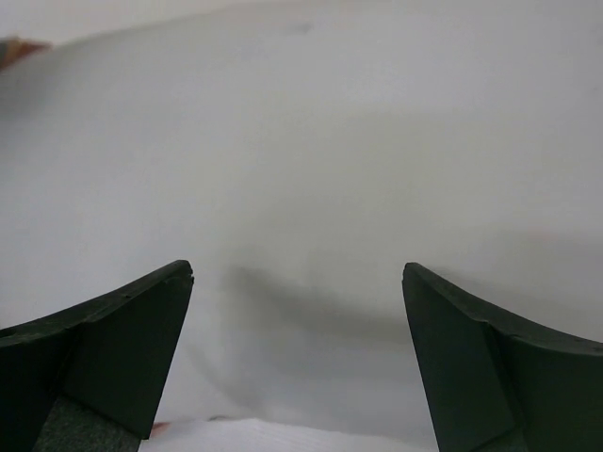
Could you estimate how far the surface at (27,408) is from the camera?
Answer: I'd estimate 65mm.
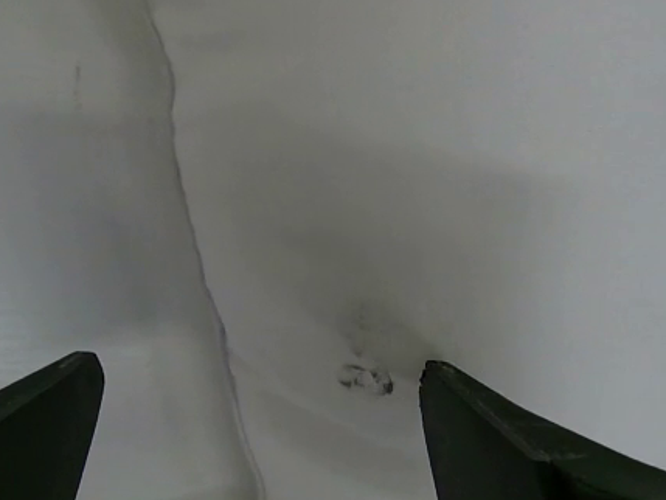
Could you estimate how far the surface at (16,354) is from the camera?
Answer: I'd estimate 236mm.
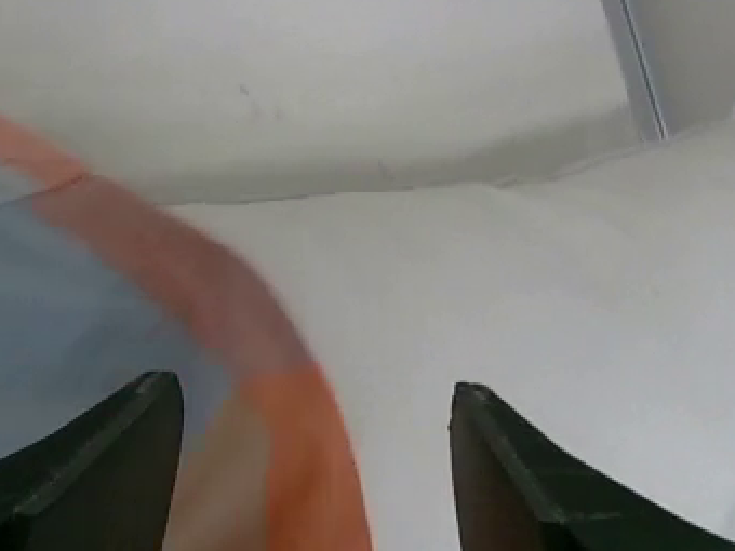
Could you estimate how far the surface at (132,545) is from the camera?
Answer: I'd estimate 115mm.
